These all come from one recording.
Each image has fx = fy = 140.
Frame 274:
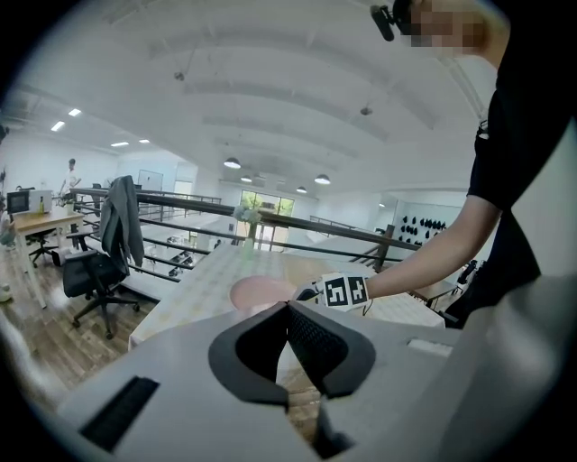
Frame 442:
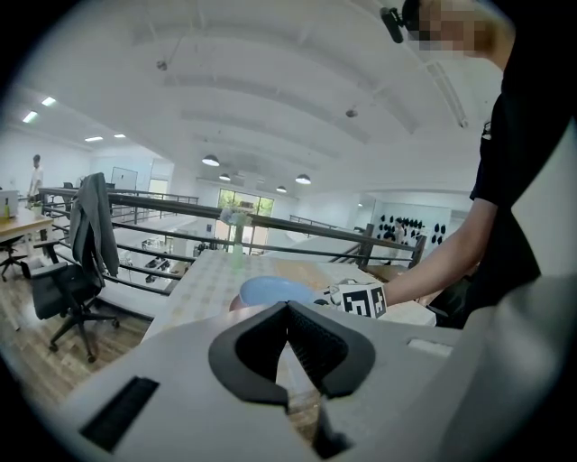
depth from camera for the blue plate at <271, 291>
43.2 cm, roughly.
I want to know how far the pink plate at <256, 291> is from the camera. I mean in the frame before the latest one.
Maybe 47.8 cm.
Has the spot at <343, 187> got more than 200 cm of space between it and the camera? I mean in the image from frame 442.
yes
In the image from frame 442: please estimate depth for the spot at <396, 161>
Approximately 269.4 cm.
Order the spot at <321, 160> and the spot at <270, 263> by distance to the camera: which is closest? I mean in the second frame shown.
The spot at <270, 263>, it seems.
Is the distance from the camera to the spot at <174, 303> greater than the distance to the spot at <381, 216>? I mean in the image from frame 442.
no
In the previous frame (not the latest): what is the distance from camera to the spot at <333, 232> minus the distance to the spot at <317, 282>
My estimate is 83.8 cm.
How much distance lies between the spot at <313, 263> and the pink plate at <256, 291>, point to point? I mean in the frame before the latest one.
It's about 53.8 cm.
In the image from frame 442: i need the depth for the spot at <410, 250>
Around 180.6 cm.
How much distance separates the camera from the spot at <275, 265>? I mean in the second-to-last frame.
Approximately 77.8 cm.
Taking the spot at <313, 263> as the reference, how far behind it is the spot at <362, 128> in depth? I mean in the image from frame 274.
Close to 171.6 cm.
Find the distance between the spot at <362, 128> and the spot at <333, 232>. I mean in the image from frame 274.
About 332.0 cm.
